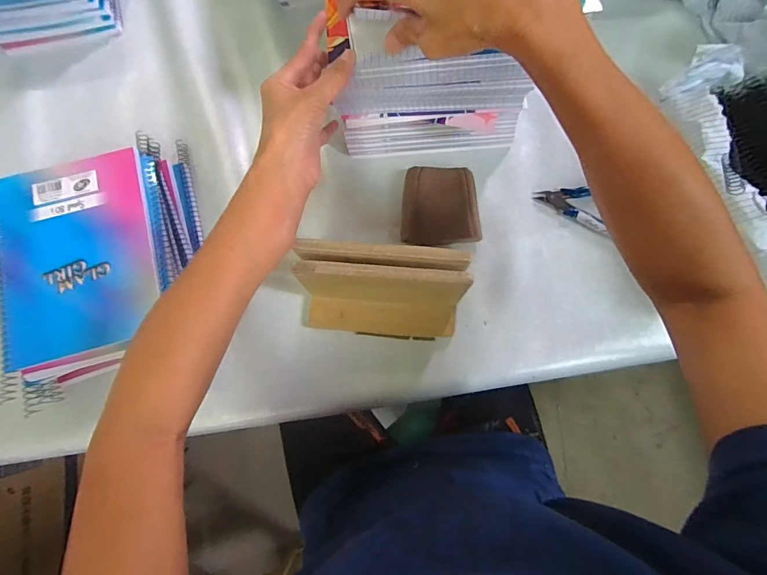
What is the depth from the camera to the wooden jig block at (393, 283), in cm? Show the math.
Edges: (292, 272), (472, 282)
Actual size across the line of sight ≈ 17.6 cm
Size in the image = √((472 − 292)² + (282 − 272)²) = 180 px
Focal length ≈ 400 px
Depth = focal length × actual size ÷ size in the image = 400 × 17.6 ÷ 180 = 39.1 cm
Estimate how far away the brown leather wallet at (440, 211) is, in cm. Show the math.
Edges: (401, 208), (478, 208)
Actual size across the line of sight ≈ 8.8 cm
Size in the image = 478 − 401 = 77 px
Depth = focal length × actual size ÷ size in the image = 400 × 8.8 ÷ 77 = 45.7 cm
